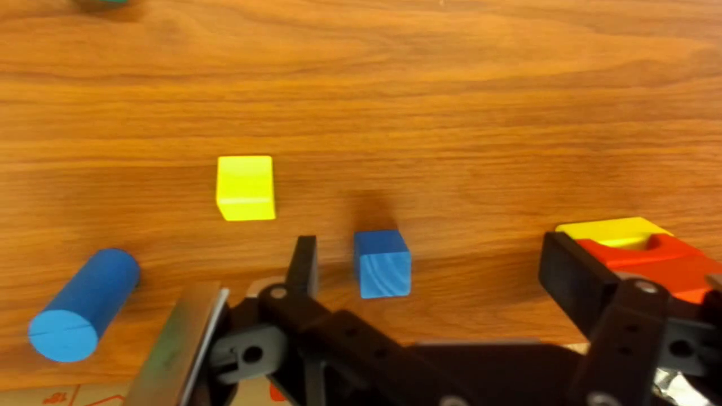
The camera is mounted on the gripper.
Which one is deeper in the image, the point at column 131, row 240 or the point at column 221, row 331?

The point at column 131, row 240.

Camera-to-point at column 18, row 264 range?

About 243 millimeters.

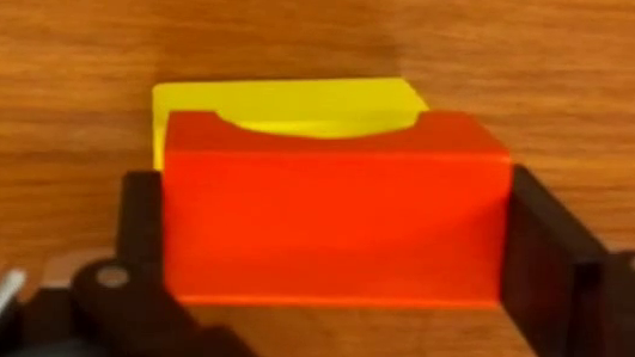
Which one is deeper in the image, the point at column 72, row 116 or the point at column 341, row 337?

The point at column 341, row 337.

Camera-to-point at column 361, row 50 range?

About 212 millimeters.

